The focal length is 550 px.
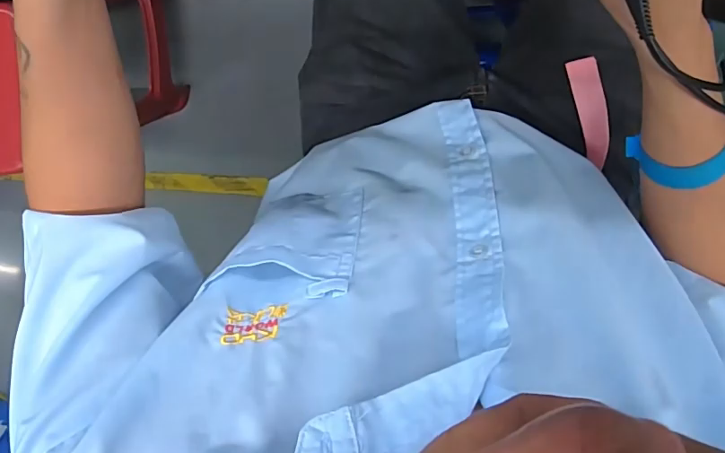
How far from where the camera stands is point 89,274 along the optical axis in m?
0.295

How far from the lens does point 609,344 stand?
277mm

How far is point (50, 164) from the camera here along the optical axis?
0.991 ft

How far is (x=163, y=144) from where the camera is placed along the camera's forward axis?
1.142 m

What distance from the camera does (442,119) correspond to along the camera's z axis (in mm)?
420

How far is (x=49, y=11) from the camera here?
22.9 centimetres

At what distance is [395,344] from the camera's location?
27.7 centimetres

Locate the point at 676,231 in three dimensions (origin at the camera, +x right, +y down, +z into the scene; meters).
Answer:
(0.222, 0.005, 0.341)

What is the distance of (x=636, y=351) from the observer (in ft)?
0.902

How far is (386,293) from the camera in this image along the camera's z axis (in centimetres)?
30.5
